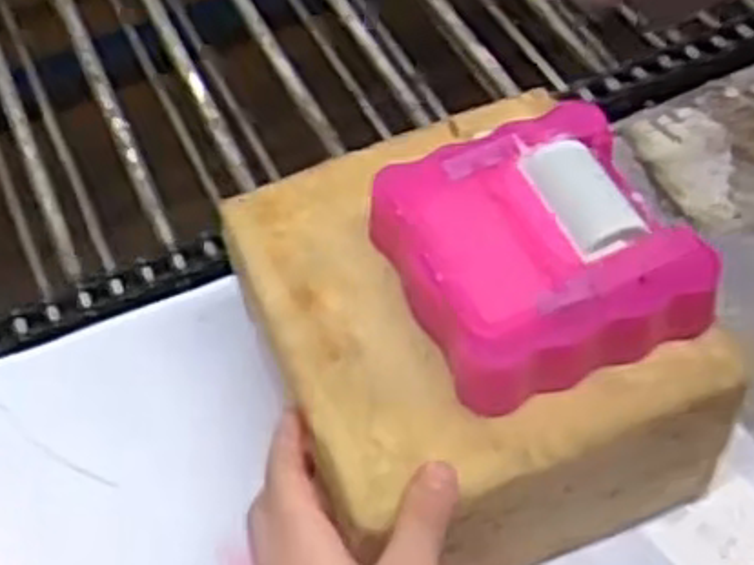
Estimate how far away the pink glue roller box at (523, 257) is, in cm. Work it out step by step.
Endpoints: (427, 333), (690, 227)
Physical size ≈ 11.6 cm
Apparent size = √((690 - 427)² + (333 - 227)²) = 284 px
Focal length ≈ 1190 px
Distance = focal length × physical size / apparent size = 1190 × 11.6 / 284 = 48.6 cm
